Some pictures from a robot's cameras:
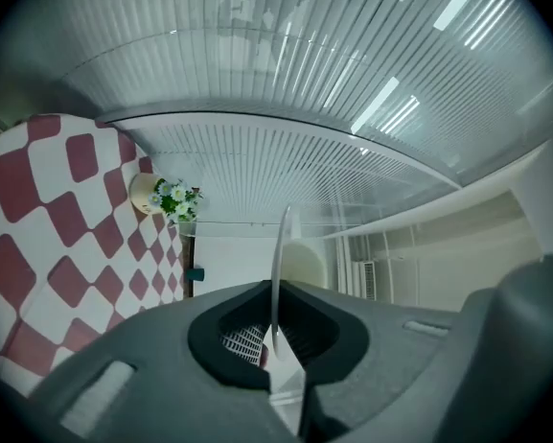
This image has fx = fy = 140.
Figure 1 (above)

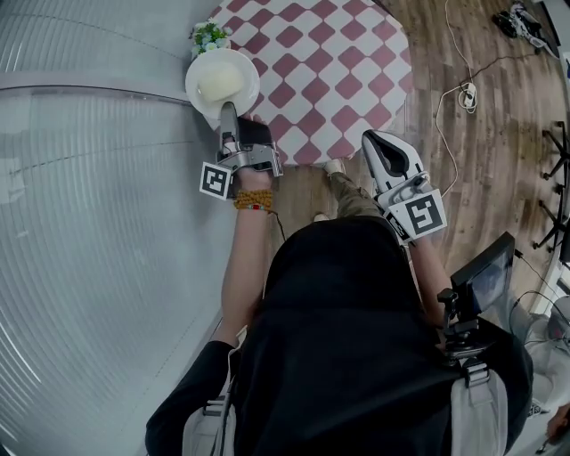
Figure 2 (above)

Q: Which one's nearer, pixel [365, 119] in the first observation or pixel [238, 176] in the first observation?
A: pixel [365, 119] in the first observation
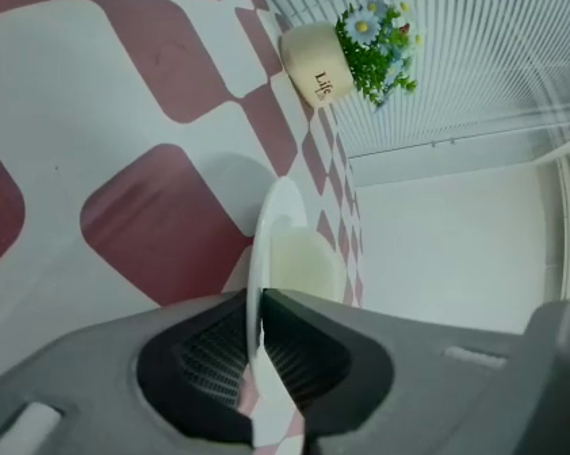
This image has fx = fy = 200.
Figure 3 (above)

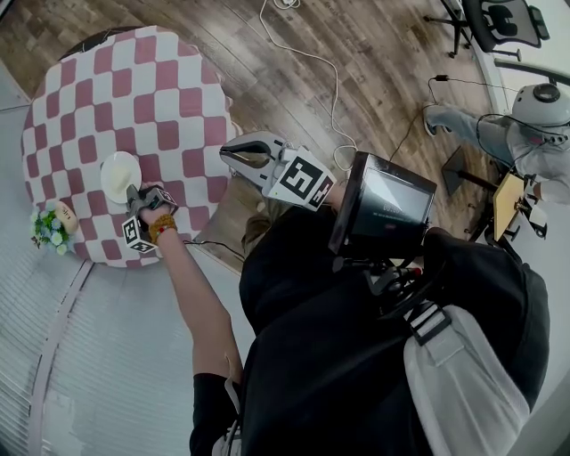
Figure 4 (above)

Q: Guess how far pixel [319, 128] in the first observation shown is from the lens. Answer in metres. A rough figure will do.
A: 0.31 metres
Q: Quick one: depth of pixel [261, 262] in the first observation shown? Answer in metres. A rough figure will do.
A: 2.51 metres
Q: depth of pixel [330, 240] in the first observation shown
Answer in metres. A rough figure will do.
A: 2.94 metres
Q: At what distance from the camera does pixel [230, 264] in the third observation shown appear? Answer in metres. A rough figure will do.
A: 0.12 metres
